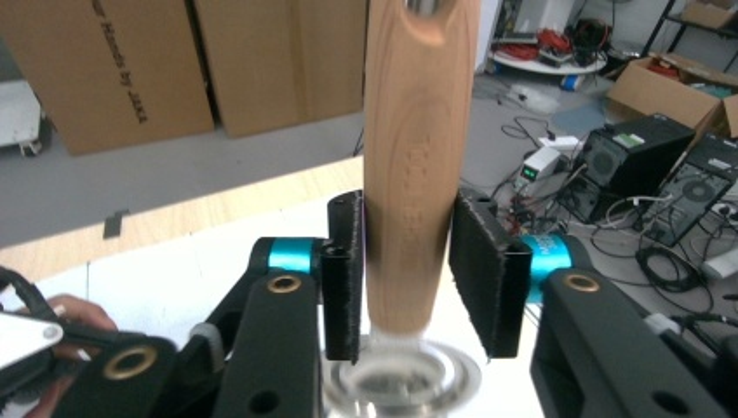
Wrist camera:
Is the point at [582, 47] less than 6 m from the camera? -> yes
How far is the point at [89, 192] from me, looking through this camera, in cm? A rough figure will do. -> 149 cm
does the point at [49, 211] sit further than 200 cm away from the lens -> no
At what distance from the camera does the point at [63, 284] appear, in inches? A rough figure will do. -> 18 in
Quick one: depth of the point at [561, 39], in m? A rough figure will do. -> 2.41 m
